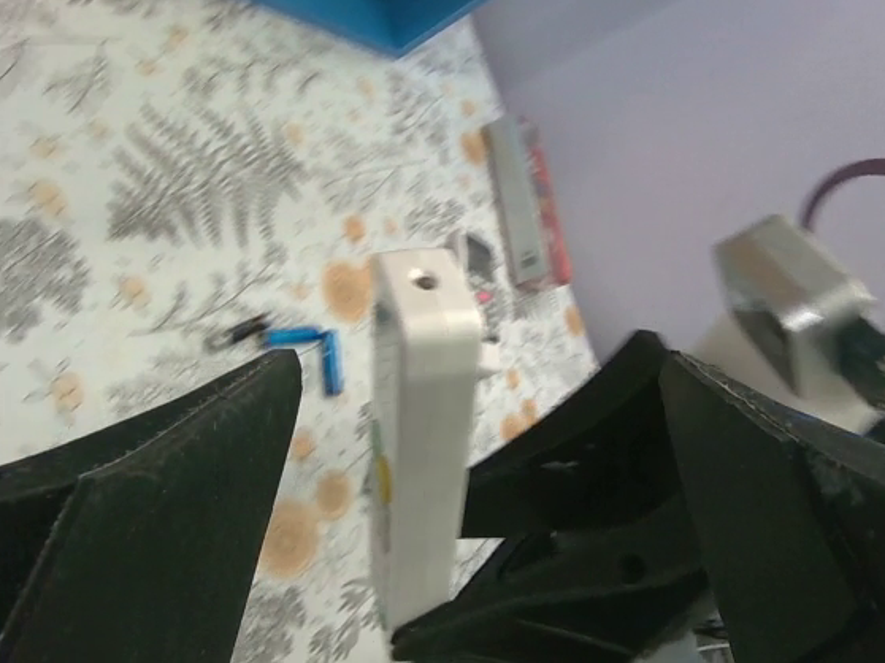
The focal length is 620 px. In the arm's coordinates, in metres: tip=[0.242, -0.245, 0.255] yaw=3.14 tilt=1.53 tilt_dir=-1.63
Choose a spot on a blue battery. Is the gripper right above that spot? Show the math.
Blue battery: at (332, 349)
Spot straight below the gripper: (33, 518)
Error right in the picture ~ 0.126 m
Error up in the picture ~ 0.137 m
Picture right, in the arm's axes = (cos(yaw), sin(yaw)) = (cos(3.14), sin(3.14)) = (-1.000, 0.002)
Picture up, in the arm's axes = (-sin(yaw), cos(yaw)) = (-0.002, -1.000)
Move = error right * picture right + error up * picture up = 0.126 * (-1.000, 0.002) + 0.137 * (-0.002, -1.000) = (-0.126, -0.137) m
Target = tip + move = (0.242, -0.245) + (-0.126, -0.137) = (0.116, -0.382) m
Distance to move = sqrt((-0.126)**2 + (-0.137)**2) = 0.186 m
Lined up (within 0.02 m)? 0.186 >= 0.02, so no
